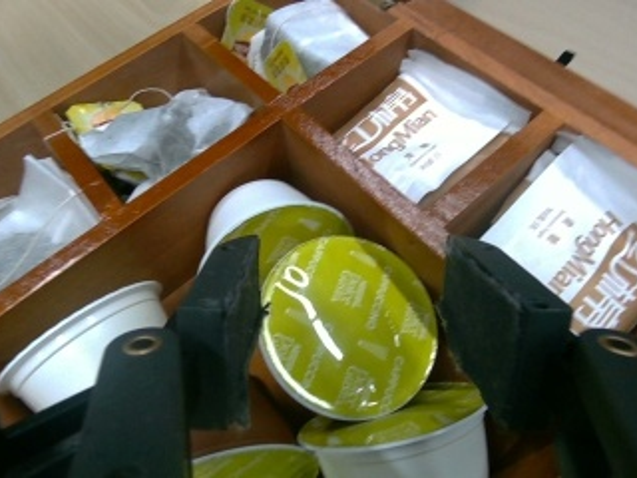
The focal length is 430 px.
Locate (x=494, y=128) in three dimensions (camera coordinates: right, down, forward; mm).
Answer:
(61, -38, 149)

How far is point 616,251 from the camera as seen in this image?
0.412ft

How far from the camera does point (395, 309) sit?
12.1cm

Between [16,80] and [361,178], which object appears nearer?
[361,178]

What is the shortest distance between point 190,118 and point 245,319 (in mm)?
99

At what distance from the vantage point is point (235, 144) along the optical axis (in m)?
0.139

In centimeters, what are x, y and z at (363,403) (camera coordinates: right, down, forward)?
(1.1, 4.2, 10.9)

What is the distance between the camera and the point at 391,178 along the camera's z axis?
0.147 meters

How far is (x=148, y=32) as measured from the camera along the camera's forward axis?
243 mm

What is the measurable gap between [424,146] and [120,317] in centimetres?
11.2

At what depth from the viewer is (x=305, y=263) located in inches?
4.93

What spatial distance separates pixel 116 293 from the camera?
12.2cm

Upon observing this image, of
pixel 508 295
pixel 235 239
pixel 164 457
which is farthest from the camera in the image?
pixel 235 239

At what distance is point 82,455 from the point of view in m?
0.047

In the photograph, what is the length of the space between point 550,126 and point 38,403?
0.170 metres

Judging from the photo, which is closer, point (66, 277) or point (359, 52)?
point (66, 277)

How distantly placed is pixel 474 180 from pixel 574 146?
0.035 m

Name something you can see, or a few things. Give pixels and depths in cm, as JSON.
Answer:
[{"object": "green-lidded coffee pod", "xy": [349, 329], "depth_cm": 11.8}]
